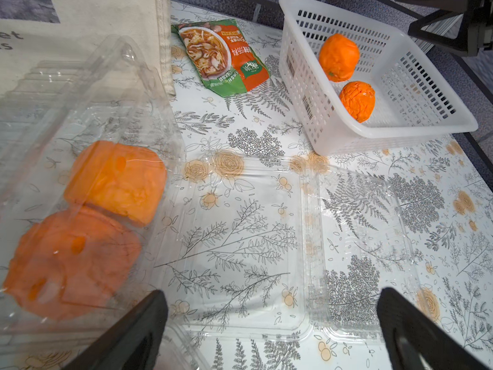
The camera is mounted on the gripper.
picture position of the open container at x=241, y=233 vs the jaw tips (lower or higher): higher
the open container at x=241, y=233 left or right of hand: left
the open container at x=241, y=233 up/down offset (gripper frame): 8 centimetres down
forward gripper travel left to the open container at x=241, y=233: 13 centimetres
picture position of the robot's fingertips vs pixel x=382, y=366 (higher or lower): higher
